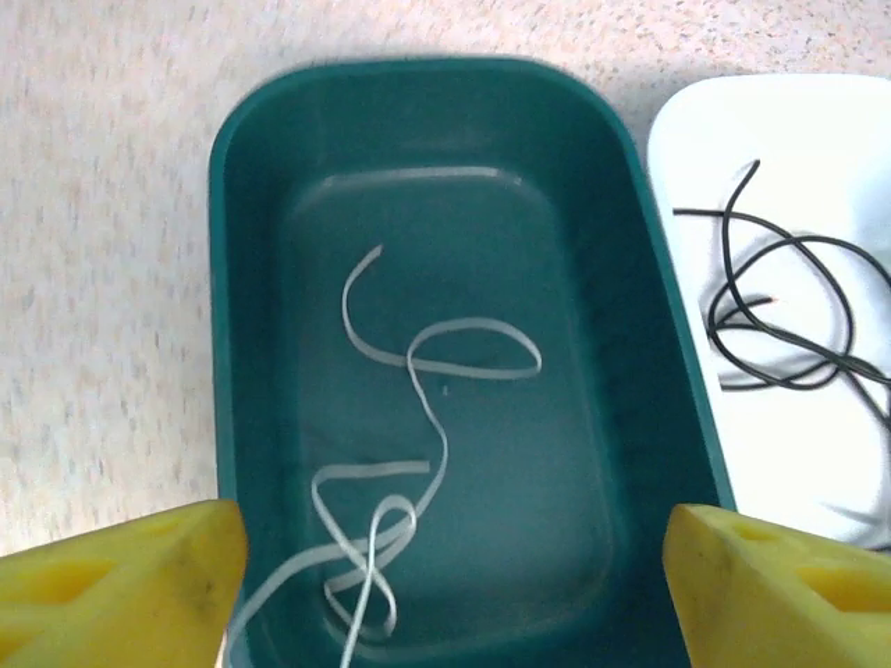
Which way do you shift the gripper sideways to widen the gap between it and the white tray at pixel (x=805, y=452)?
left
Would moving right or moving left take the gripper away from the teal bin at pixel (x=496, y=180)?
left
To drag the teal bin at pixel (x=496, y=180) across to the white tray at pixel (x=805, y=452), does it go up or down in the image?
down
